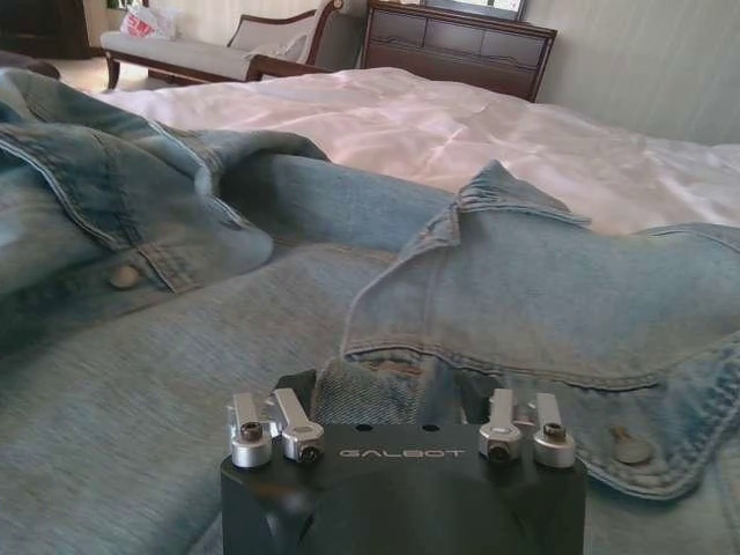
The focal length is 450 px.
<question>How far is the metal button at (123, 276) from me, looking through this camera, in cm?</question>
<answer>Maybe 27.5 cm.</answer>
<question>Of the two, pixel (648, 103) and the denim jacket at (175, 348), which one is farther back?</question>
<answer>My answer is pixel (648, 103).</answer>
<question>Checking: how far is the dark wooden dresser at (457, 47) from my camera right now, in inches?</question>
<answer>106.1 in or so.</answer>
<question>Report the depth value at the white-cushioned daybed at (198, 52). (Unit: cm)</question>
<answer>It's about 304.6 cm away.</answer>
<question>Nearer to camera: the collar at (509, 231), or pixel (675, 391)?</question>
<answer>Pixel (675, 391), I think.</answer>
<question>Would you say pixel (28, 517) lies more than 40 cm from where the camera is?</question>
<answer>No</answer>
